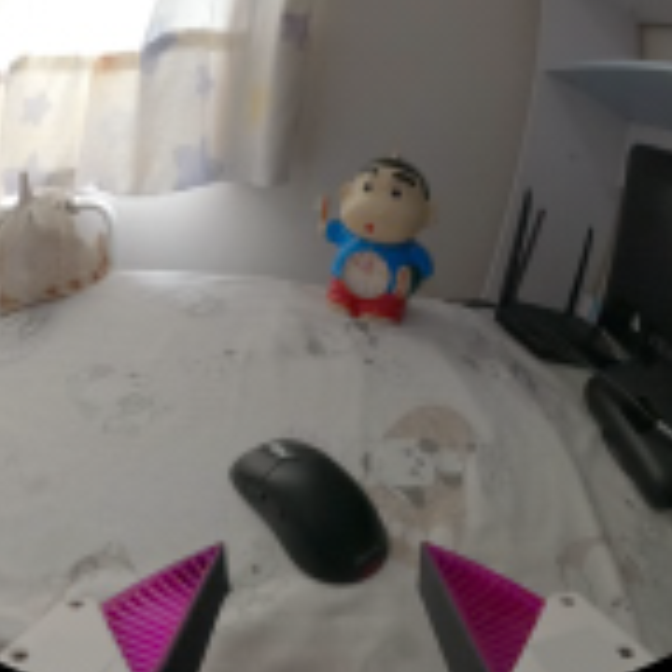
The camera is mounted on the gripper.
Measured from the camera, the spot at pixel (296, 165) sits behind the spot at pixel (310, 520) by 0.547 m.
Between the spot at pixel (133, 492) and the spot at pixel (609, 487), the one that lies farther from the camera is the spot at pixel (609, 487).
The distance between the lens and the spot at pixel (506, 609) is 0.088 m.
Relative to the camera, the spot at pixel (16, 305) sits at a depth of 0.436 m.
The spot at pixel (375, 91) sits 0.711 m from the camera.
